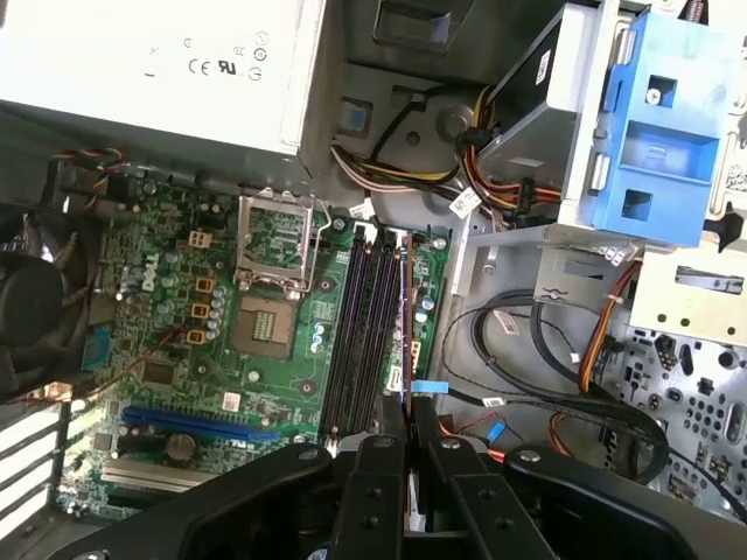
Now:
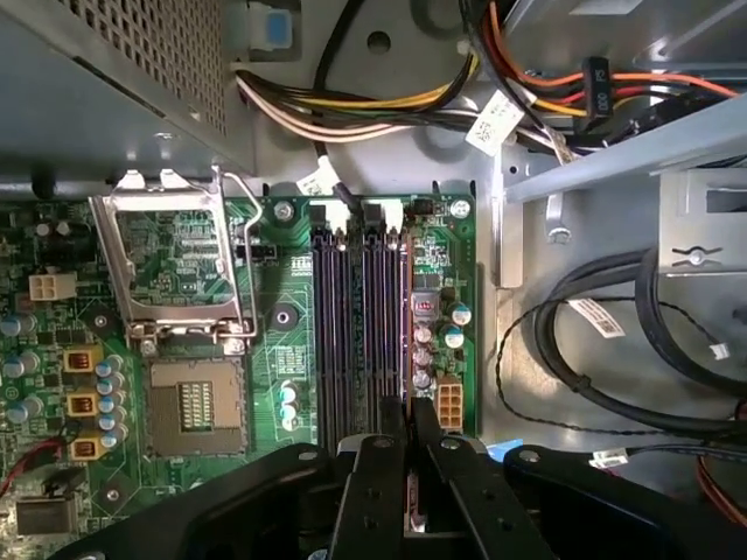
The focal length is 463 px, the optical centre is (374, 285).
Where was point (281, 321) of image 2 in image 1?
[324, 287]
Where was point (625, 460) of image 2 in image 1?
[503, 405]
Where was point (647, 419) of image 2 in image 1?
[525, 388]
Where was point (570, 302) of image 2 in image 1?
[494, 311]
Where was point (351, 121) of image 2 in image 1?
[388, 181]
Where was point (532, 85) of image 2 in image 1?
[489, 187]
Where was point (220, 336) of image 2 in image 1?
[287, 288]
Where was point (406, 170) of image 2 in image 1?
[414, 215]
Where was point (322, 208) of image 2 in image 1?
[363, 227]
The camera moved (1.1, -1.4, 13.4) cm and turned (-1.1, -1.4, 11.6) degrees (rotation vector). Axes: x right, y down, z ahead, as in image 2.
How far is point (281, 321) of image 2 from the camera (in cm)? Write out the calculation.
Same point in image 1: (324, 287)
Lens distortion: small
Without the rotation = (324, 287) rotated by (1.1, 1.4, -11.6) degrees = (336, 287)
Shift in x = 336 − 281 = 55 px
Pixels from centre = 336 − 374 = -38 px
Depth = (focal length × move right − pixels from centre × move ahead) / shift = (463 × 1.1 − (-38) × 13.4) / 55 = (509.3 − (-509.2)) / 55 = 1018.5 / 55 = 18.5 cm
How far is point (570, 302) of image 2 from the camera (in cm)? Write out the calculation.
Same point in image 1: (494, 311)
Lens distortion: small
Without the rotation = (494, 311) rotated by (1.1, 1.4, -11.6) degrees = (508, 276)
Shift in x = 508 − 570 = -62 px
Pixels from centre = 508 − 374 = 134 px
Depth = (focal length × move right − pixels from centre × move ahead) / shift = (463 × 1.1 − 134 × 13.4) / (-62) = (509.3 − 1795.6) / (-62) = -1286.3 / (-62) = 20.7 cm
